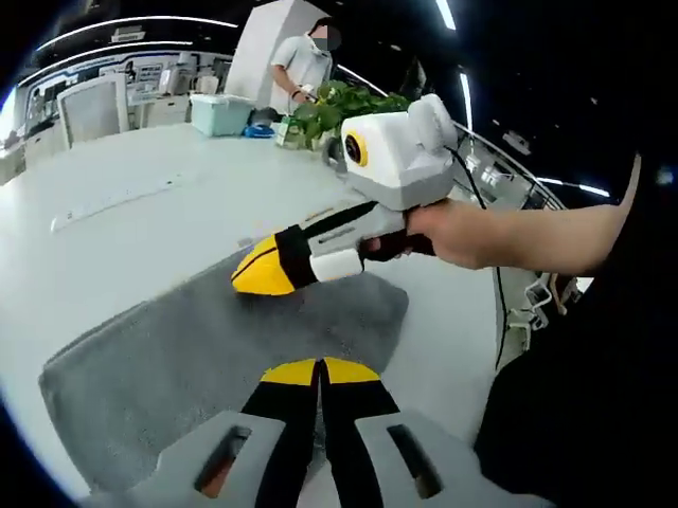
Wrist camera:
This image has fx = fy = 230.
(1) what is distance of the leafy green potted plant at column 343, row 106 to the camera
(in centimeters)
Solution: 54.0 cm
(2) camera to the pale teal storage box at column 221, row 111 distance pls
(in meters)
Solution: 0.524 m
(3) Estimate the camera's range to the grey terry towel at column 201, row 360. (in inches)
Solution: 5.3 in
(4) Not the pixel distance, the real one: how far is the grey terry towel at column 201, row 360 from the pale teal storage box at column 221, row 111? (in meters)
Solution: 0.692 m
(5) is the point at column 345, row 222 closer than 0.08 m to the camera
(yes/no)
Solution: no
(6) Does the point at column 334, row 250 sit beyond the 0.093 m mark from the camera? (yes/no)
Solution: yes
